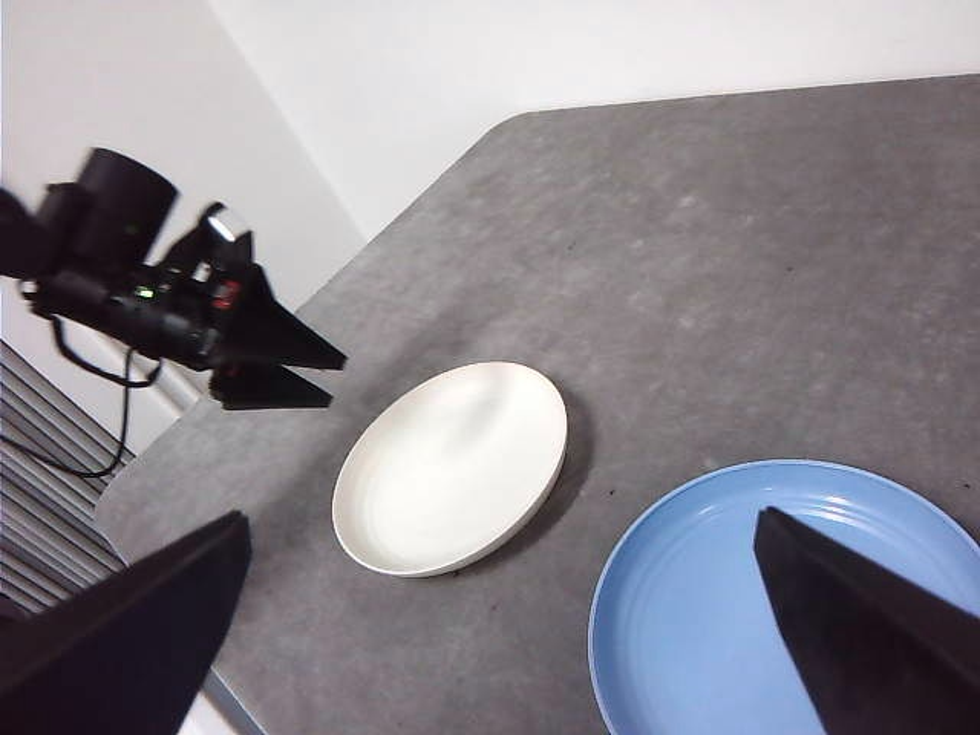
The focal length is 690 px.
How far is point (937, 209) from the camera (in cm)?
53.9
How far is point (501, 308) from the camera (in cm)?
68.8
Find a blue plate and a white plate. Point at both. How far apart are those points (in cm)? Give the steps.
Blue plate: pixel (689, 657), depth ~ 37.0 cm
White plate: pixel (454, 467), depth ~ 55.3 cm
Offset in the image plane ~ 15.7 cm
Depth offset = 55.3 - 37.0 = 18.3 cm
Straight-line distance = sqrt(offset in the image plane**2 + depth offset**2) = sqrt(15.7**2 + 18.3**2) = 24.1 cm
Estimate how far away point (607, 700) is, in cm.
35.8
